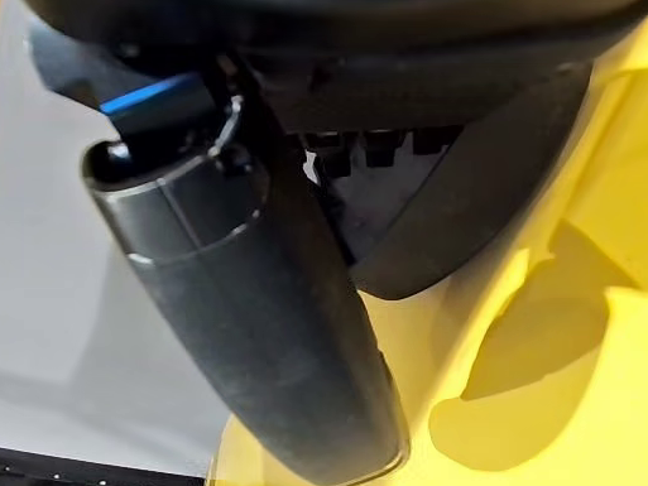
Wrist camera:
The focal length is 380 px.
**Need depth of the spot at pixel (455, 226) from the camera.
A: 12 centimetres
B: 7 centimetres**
A

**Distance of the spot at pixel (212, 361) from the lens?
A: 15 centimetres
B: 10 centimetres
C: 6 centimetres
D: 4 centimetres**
C

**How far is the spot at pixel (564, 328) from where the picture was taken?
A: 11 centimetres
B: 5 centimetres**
A

